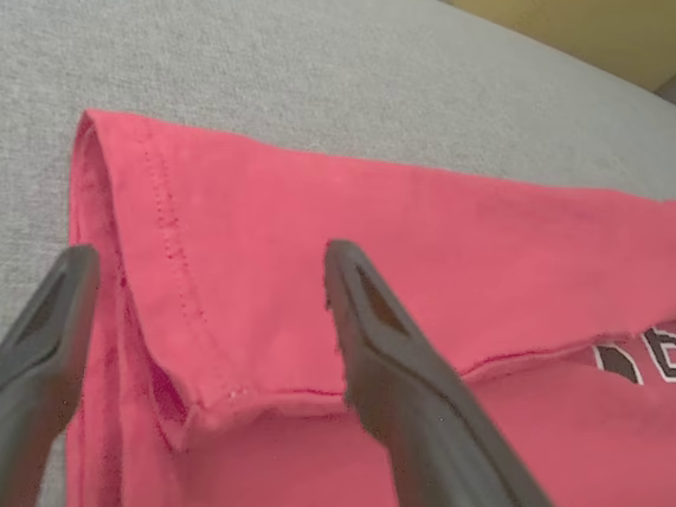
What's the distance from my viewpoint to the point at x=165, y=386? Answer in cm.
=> 12.7
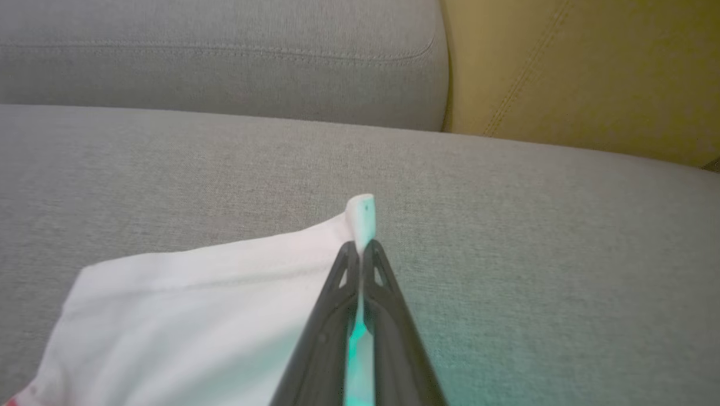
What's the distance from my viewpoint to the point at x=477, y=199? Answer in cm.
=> 16.5
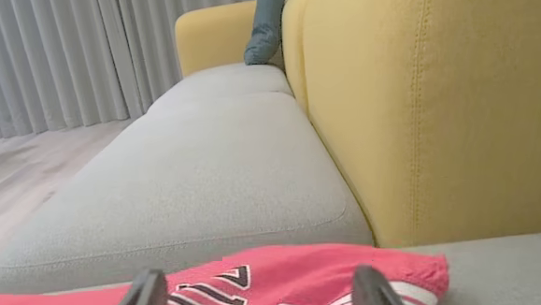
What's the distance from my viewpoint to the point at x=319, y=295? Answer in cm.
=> 29.8
